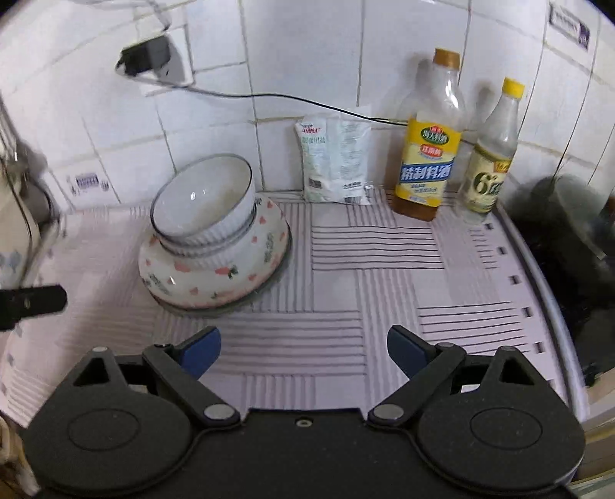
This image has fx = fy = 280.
Of pixel (319, 251) and pixel (152, 64), which one is farther from the camera? Answer in a sentence. Pixel (319, 251) is deeper.
Report the depth value at pixel (65, 279). Tell me briefly. 36.8 centimetres from the camera.
Pixel (507, 315) is how far from the camera? Answer in a sentence. Pixel (507, 315) sits about 31.0 centimetres away.
Please report the distance between the lens and pixel (165, 319). Answer in a sentence. I'd estimate 32.7 centimetres.
From where the camera sits, does pixel (366, 382) lie nearer than pixel (61, 281)? Yes
Calculate the distance from pixel (366, 382) to pixel (152, 64). Tell me briefly. About 42.9 centimetres, straight-line.
